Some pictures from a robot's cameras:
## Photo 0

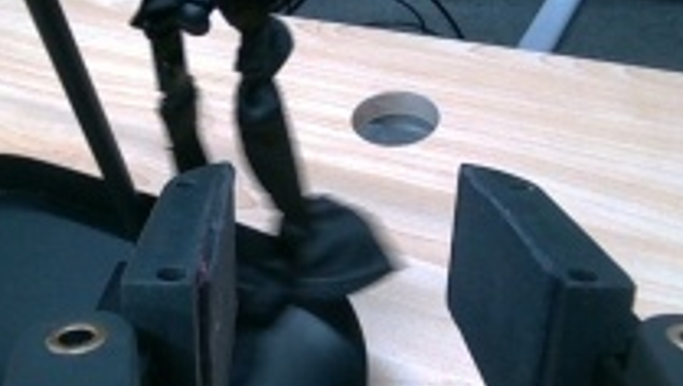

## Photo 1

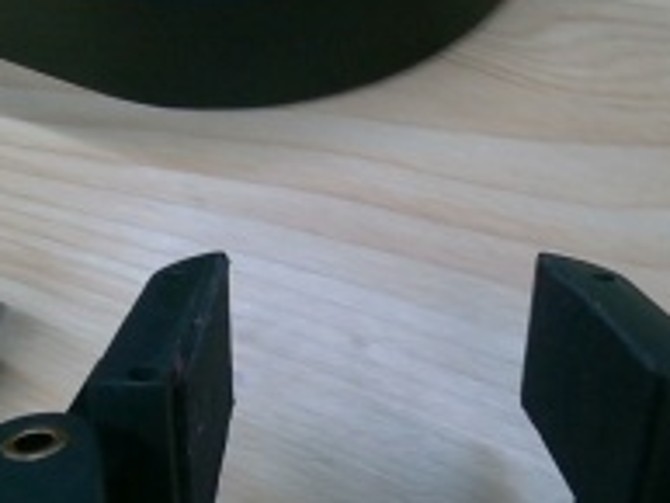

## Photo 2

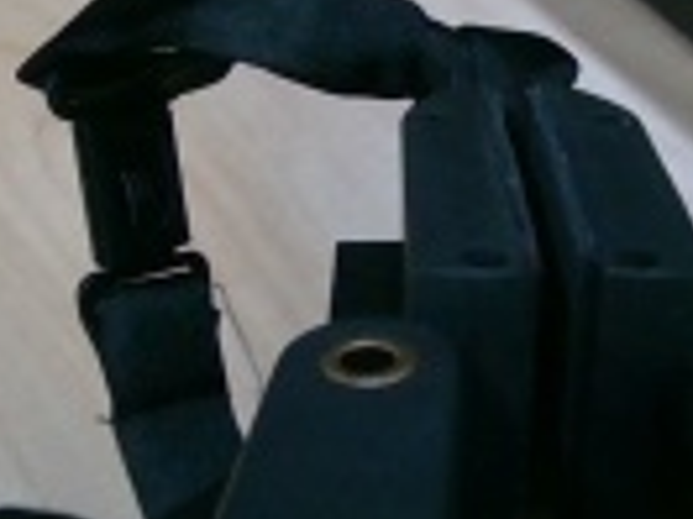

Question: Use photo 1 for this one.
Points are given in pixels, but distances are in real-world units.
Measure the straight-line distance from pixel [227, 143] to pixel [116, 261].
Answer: 3.6 cm

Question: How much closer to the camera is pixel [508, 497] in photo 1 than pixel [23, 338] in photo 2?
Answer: 6.7 cm

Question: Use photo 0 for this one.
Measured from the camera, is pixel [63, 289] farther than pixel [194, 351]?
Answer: yep

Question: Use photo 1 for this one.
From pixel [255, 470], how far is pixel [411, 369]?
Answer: 3.2 cm

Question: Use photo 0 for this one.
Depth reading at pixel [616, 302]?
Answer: 7.5 cm

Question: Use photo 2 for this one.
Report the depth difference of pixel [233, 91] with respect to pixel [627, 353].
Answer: 12.5 cm

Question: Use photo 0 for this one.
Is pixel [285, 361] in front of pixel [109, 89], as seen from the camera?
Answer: yep

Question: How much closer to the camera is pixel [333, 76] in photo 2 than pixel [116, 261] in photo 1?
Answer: 3.1 cm

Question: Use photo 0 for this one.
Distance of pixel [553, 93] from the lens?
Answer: 41.3 cm

